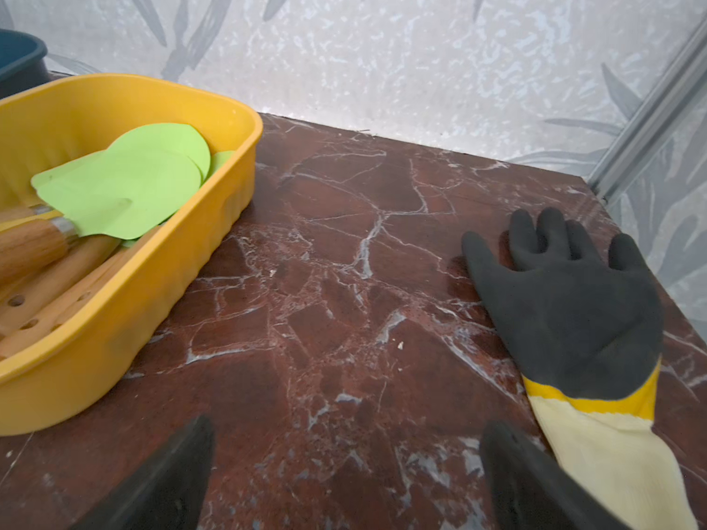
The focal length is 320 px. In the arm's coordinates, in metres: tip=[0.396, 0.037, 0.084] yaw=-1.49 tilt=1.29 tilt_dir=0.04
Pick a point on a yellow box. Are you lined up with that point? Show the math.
Yellow box: at (178, 281)
Spot straight below the gripper: (325, 497)
Offset right in the picture ~ -0.094 m
Offset up in the picture ~ 0.089 m
Picture right, in the arm's axes = (cos(yaw), sin(yaw)) = (cos(-1.49), sin(-1.49)) = (0.081, -0.997)
Picture up, in the arm's axes = (-sin(yaw), cos(yaw)) = (0.997, 0.081)
Move = offset right * picture right + offset up * picture up = -0.094 * (0.081, -0.997) + 0.089 * (0.997, 0.081) = (0.081, 0.101) m
New position = tip + move = (0.396, 0.037) + (0.081, 0.101) = (0.477, 0.138) m
Length of the move = sqrt(0.081**2 + 0.101**2) = 0.129 m
Lined up (within 0.02 m)? 0.129 >= 0.02, so no
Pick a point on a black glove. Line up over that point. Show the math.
Black glove: at (572, 300)
Spot straight below the gripper: (325, 497)
Offset right in the picture ~ 0.164 m
Offset up in the picture ~ 0.104 m
Picture right, in the arm's axes = (cos(yaw), sin(yaw)) = (cos(-1.49), sin(-1.49)) = (0.081, -0.997)
Picture up, in the arm's axes = (-sin(yaw), cos(yaw)) = (0.997, 0.081)
Move = offset right * picture right + offset up * picture up = 0.164 * (0.081, -0.997) + 0.104 * (0.997, 0.081) = (0.117, -0.155) m
New position = tip + move = (0.396, 0.037) + (0.117, -0.155) = (0.513, -0.118) m
Length of the move = sqrt(0.117**2 + (-0.155)**2) = 0.194 m
Lined up to begin with (within 0.02 m)? 0.194 >= 0.02, so no
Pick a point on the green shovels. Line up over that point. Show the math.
Green shovels: at (134, 183)
Spot straight below the gripper: (325, 497)
Offset right in the picture ~ -0.156 m
Offset up in the picture ~ 0.170 m
Picture right, in the arm's axes = (cos(yaw), sin(yaw)) = (cos(-1.49), sin(-1.49)) = (0.081, -0.997)
Picture up, in the arm's axes = (-sin(yaw), cos(yaw)) = (0.997, 0.081)
Move = offset right * picture right + offset up * picture up = -0.156 * (0.081, -0.997) + 0.170 * (0.997, 0.081) = (0.157, 0.169) m
New position = tip + move = (0.396, 0.037) + (0.157, 0.169) = (0.553, 0.206) m
Length of the move = sqrt(0.157**2 + 0.169**2) = 0.231 m
Lined up to begin with (within 0.02 m)? 0.231 >= 0.02, so no
